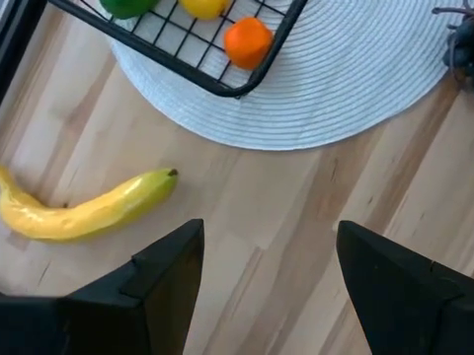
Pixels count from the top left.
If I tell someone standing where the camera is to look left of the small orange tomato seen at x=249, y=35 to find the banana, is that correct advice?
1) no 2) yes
2
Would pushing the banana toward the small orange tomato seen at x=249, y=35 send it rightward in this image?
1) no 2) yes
2
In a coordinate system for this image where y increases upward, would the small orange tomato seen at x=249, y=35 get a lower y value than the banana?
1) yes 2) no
2
